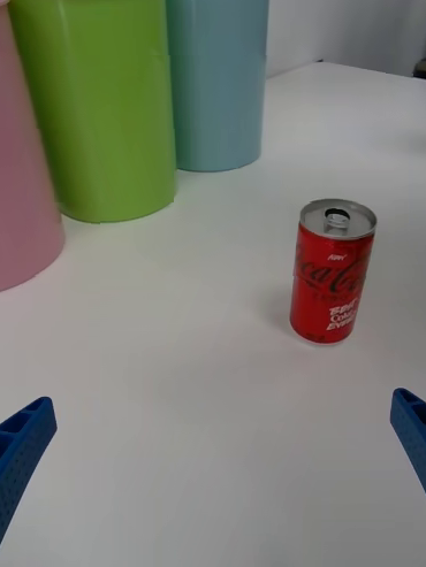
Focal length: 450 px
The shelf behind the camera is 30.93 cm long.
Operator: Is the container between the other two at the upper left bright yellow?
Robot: No, the container in the middle is bright green.
Operator: Camera-to-point (302, 190) range (m)? Reply in plain English.
Robot: In camera coordinates, point (302, 190) has a depth of 0.56 m.
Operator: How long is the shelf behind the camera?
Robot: 30.93 cm
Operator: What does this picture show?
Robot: A small red Coca-Cola can stands on a white surface, with pink, green and light blue containers at the upper left and two dark blue gripper fingers at the lower edges.
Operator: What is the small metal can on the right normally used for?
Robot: It is normally used to hold a drink.
Operator: Need depth of the can seen at (333, 270) from the camera. In m, please. Reply in plain English.
Robot: Along the camera's viewing axis, the can seen at (333, 270) is 0.30 m out.
Operator: How far from the camera would you say point (21, 536) is (m)? Reply in plain English.
Robot: Point (21, 536) is at a depth of 0.25 m.
